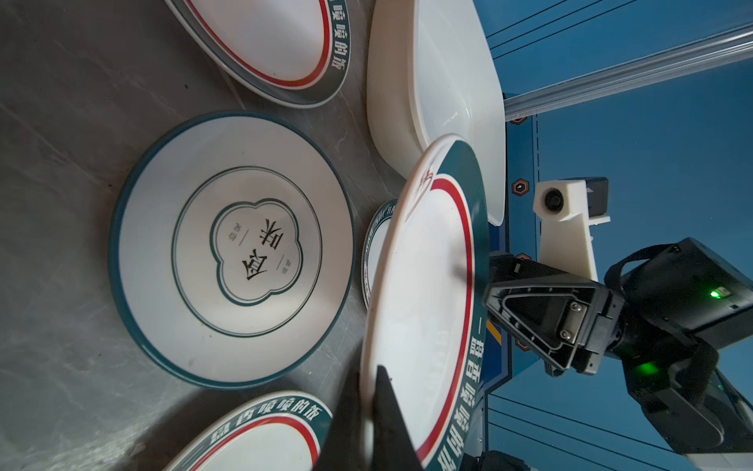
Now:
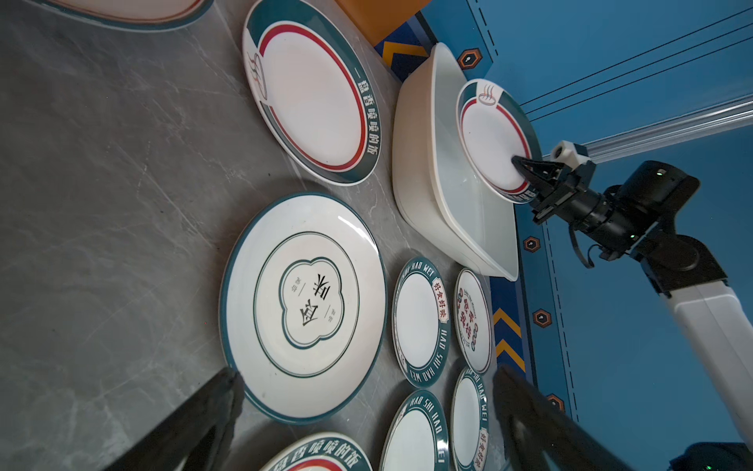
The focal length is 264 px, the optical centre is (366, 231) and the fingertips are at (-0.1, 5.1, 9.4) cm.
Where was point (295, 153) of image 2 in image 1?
[220, 56]
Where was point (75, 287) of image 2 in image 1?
out of view
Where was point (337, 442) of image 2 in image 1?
[293, 399]
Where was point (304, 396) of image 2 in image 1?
[251, 357]
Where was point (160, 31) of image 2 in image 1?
out of view
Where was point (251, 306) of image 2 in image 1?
[168, 260]
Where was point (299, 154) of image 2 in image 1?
[229, 58]
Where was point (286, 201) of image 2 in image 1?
[207, 123]
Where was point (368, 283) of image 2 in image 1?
[332, 227]
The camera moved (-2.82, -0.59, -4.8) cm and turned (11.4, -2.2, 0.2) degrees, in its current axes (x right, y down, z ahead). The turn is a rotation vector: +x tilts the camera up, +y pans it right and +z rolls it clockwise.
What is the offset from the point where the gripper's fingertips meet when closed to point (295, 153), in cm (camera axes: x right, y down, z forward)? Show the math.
In image 1: (220, 56)
Lens distortion: small
With the camera's turn undone = (220, 56) rotated by (-11.4, 2.2, -0.2) degrees = (246, 126)
Disparity in x = 246 - 295 = -49 px
Pixels from centre = 246 - 366 = -120 px
Depth = (focal length × move right - pixels from centre × move ahead) / disparity = (264 × (-2.82) - (-120) × (-4.8)) / (-49) = (-744.48 - 576) / (-49) = -1320.48 / (-49) = 26.9 cm
Right of the camera ≈ -7.3 cm
Down from the camera ≈ -7.4 cm
From the fingertips = (right, down, depth) - fingertips = (-7.3, -7.4, 26.9) - (-0.1, 5.1, 9.4) = (-7.2, -12.5, 17.5) cm
If I closed now, would that point be between the fingertips? no
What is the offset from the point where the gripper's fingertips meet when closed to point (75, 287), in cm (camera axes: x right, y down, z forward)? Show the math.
In image 1: out of view, so can't triangulate
Estimated depth ≈ 15.1 cm
Right of the camera ≈ -16.7 cm
Down from the camera ≈ 3.0 cm
From the fingertips = (right, down, depth) - fingertips = (-16.7, 3.0, 15.1) - (-0.1, 5.1, 9.4) = (-16.6, -2.1, 5.7) cm
If I closed now, would that point be between the fingertips? no
